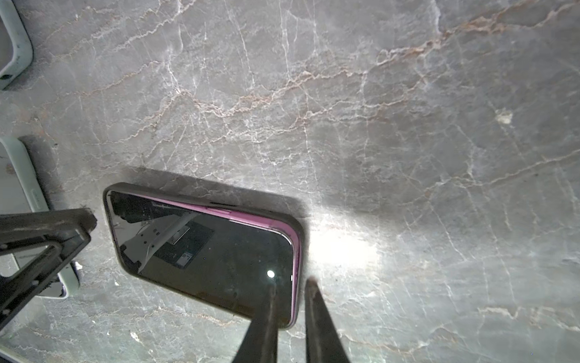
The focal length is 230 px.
pixel (119, 169) distance from pixel (213, 8) (millimetres): 134
sensor-to-pixel (45, 84) distance (millimetres): 180
camera-to-pixel (68, 79) distance (millimetres): 171
distance from camera to pixel (119, 169) (millimetres): 178
real distance pixel (424, 319) to pixel (458, 250) (millimetres): 43
